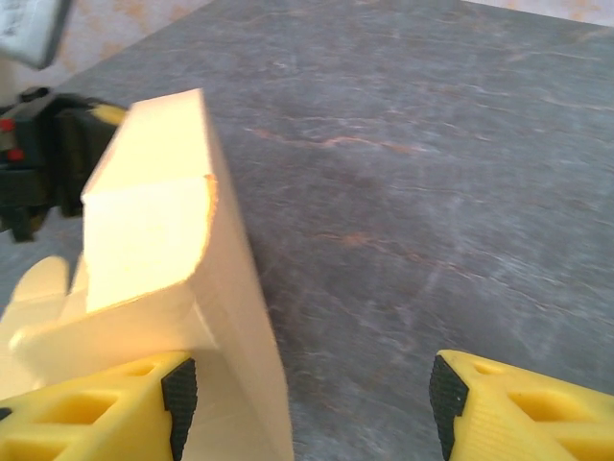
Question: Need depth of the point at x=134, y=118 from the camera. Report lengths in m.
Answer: 0.185 m

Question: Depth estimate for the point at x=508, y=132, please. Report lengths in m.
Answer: 0.302 m

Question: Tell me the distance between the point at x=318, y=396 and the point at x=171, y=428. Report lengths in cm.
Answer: 14.2 cm

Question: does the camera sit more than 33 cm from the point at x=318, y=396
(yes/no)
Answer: No

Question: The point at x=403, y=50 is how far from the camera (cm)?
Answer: 41.1 cm

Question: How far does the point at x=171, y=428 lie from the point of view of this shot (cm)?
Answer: 8.0 cm

